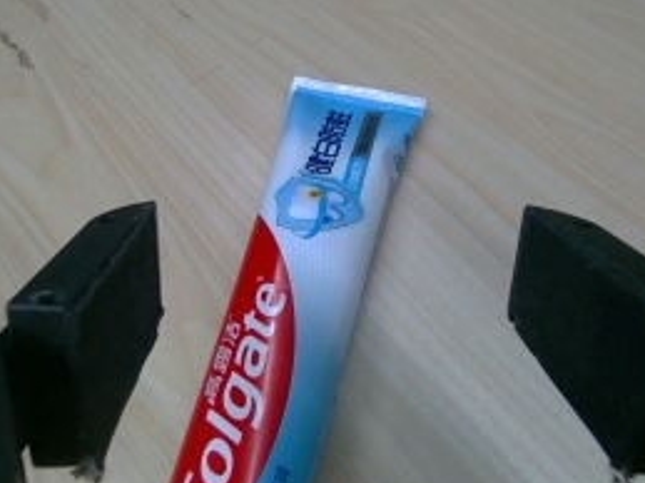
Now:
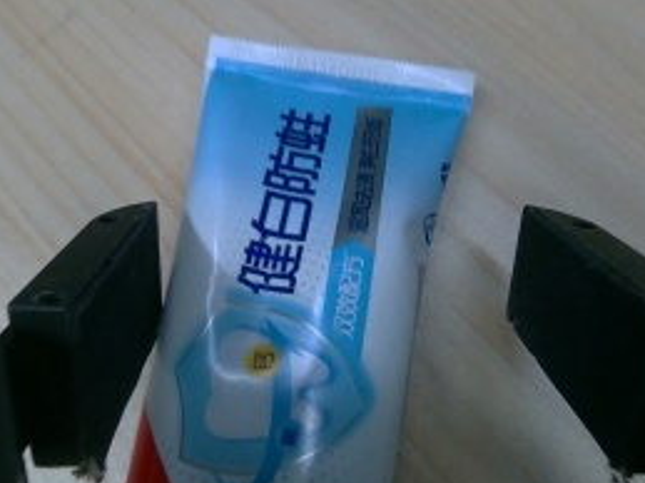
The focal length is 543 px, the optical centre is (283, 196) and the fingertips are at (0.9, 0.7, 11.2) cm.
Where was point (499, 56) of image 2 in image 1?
[441, 96]
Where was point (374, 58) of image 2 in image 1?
[376, 90]
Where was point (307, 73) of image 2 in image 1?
[342, 95]
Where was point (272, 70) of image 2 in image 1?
[325, 93]
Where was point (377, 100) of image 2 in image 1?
[376, 108]
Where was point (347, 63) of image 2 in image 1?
[362, 91]
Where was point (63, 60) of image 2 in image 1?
[212, 87]
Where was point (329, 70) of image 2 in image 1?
[353, 94]
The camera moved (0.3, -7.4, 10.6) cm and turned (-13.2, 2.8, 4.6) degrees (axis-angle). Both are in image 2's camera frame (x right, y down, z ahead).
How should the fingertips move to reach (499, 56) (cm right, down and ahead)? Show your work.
Match in image 1: (441, 96)
Lens distortion: small
Without the rotation = (441, 96) rotated by (13.2, -2.8, -4.6) degrees = (409, -52)
Shift in y = -52 - 56 = -108 px
Pixels from centre = -52 - 196 = -248 px
Depth = (focal length * move down - pixels from centre * move ahead) / shift = (543 * (-7.4) - (-248) * 10.6) / (-108) = (-4018.2 - (-2628.8)) / (-108) = -1389.4 / (-108) = 12.9 cm
Right of the camera = (x - centre x) * depth / focal length = (499 - 283) * 12.9 / 543 = 5.1 cm
Down from the camera = (y - centre y) * depth / focal length = (56 - 196) * 12.9 / 543 = -3.3 cm
Offset = (right, down, depth) - fingertips = (5.1, -3.3, 12.9) - (0.9, 0.7, 11.2) = (4.2, -4.0, 1.7) cm
Is that point where the fingertips would close? no
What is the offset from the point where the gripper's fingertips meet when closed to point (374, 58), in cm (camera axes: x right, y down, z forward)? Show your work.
Match in image 1: (376, 90)
Lens distortion: small
Without the rotation = (376, 90) rotated by (13.2, -2.8, -4.6) degrees = (340, -54)
Shift in y = -54 - 58 = -112 px
Pixels from centre = -54 - 196 = -250 px
Depth = (focal length * move down - pixels from centre * move ahead) / shift = (543 * (-7.4) - (-250) * 10.6) / (-112) = (-4018.2 - (-2650)) / (-112) = -1368.2 / (-112) = 12.2 cm
Right of the camera = (x - centre x) * depth / focal length = (374 - 283) * 12.2 / 543 = 2.0 cm
Down from the camera = (y - centre y) * depth / focal length = (58 - 196) * 12.2 / 543 = -3.1 cm
Offset = (right, down, depth) - fingertips = (2.0, -3.1, 12.2) - (0.9, 0.7, 11.2) = (1.1, -3.8, 1.0) cm
Is that point where the fingertips would close? no
